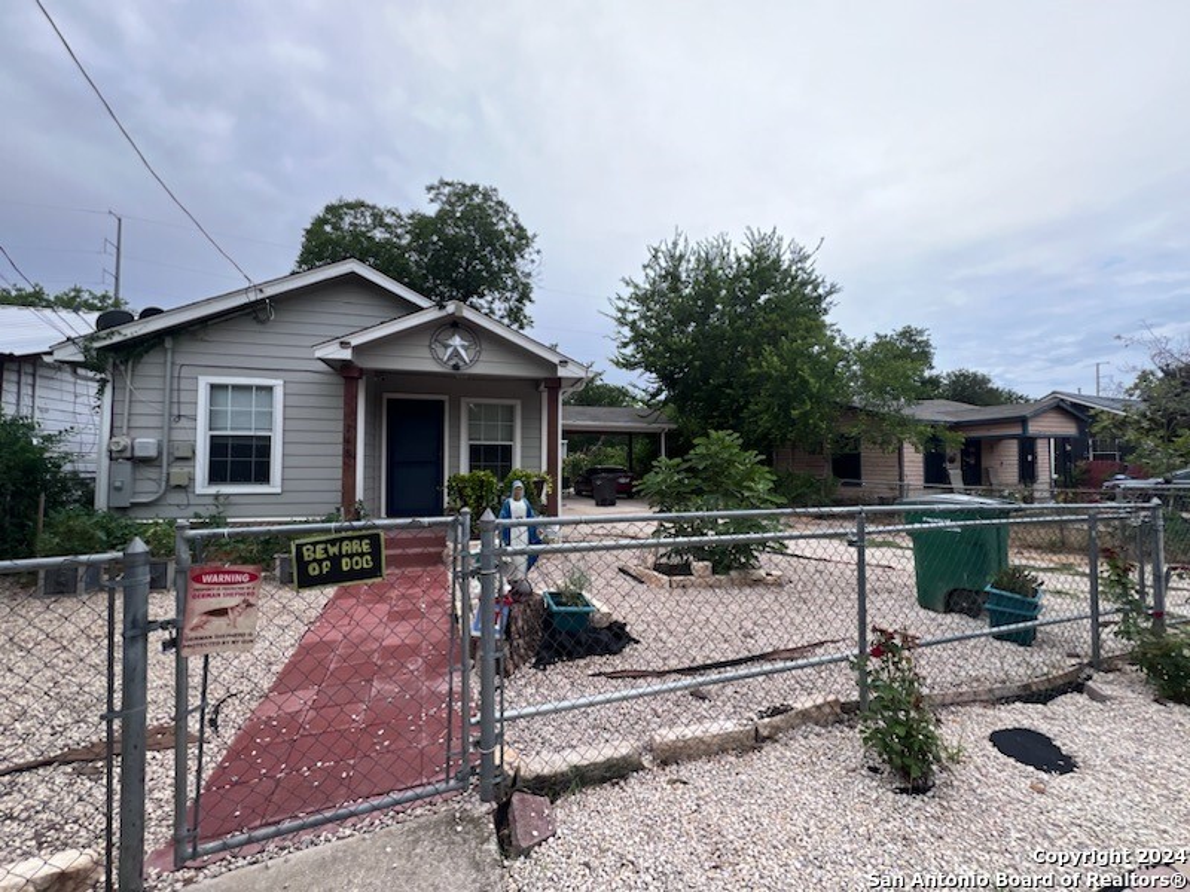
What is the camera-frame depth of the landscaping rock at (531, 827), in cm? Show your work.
Edges: (523, 792), (523, 855)
Real span across the line of sight ≈ 25.3 cm
Span in the image = 855 − 792 = 63 px
Focal length ≈ 550 px
Depth = focal length × real span ÷ span in the image = 550 × 25.3 ÷ 63 = 220.9 cm
